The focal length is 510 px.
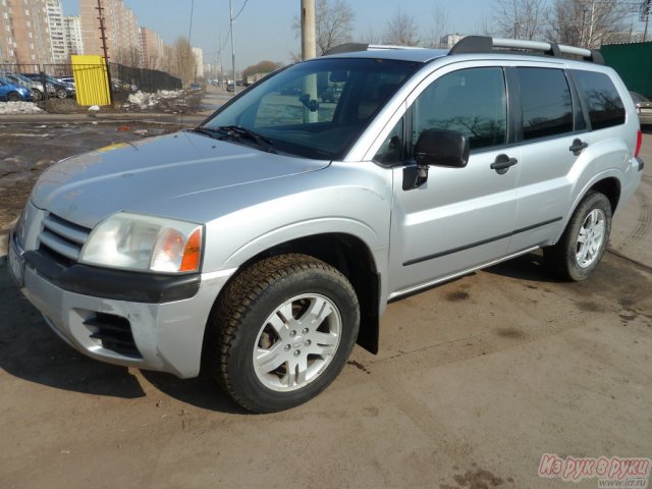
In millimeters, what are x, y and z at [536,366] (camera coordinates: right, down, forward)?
(1283, 742, 3119)

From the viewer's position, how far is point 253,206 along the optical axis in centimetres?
220

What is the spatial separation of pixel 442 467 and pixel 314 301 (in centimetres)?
95

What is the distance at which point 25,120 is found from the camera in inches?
680

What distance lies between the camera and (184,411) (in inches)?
102

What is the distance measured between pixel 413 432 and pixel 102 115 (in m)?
21.0

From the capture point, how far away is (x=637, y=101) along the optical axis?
1619 centimetres

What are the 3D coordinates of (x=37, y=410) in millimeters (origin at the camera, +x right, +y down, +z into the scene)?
(-1450, 831, 2568)

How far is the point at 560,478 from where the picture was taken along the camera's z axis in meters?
2.29

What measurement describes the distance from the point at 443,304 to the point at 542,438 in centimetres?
151

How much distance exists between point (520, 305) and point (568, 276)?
0.66m

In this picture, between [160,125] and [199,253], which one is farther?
[160,125]

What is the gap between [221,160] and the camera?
2645 millimetres

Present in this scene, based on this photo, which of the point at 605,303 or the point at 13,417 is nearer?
the point at 13,417

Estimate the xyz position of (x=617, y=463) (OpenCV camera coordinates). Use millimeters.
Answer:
(1355, 1015, 2375)

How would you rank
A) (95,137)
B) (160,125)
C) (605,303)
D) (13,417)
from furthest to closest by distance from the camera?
(160,125), (95,137), (605,303), (13,417)

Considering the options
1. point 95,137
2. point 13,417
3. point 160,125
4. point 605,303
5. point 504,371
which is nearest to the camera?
point 13,417

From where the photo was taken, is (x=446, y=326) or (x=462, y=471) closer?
(x=462, y=471)

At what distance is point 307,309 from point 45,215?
1330mm

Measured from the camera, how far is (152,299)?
2055 millimetres

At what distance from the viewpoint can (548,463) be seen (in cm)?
235

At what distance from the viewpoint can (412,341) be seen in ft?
11.0

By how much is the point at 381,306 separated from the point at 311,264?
59cm
